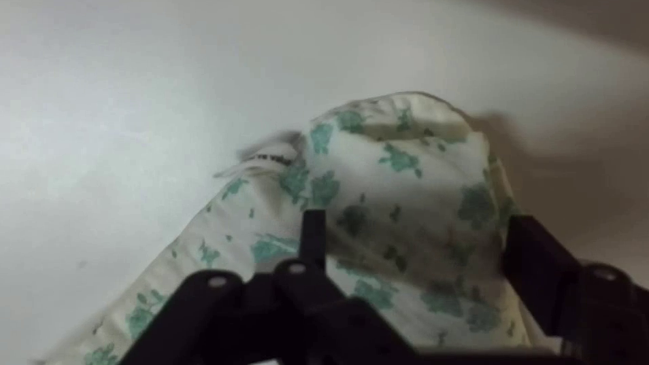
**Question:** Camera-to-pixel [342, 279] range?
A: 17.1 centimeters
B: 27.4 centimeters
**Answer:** A

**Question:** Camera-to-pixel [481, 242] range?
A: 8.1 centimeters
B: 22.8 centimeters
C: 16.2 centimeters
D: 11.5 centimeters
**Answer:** C

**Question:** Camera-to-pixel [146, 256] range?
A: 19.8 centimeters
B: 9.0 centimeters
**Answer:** A

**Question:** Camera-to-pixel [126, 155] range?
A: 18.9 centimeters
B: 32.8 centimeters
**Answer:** A

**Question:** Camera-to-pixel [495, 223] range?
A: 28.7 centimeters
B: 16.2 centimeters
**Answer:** B

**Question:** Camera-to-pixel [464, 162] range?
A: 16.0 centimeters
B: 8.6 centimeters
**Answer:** A

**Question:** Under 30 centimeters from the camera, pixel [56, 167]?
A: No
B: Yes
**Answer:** B

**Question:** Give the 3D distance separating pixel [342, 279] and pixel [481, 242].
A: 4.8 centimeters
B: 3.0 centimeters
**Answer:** A

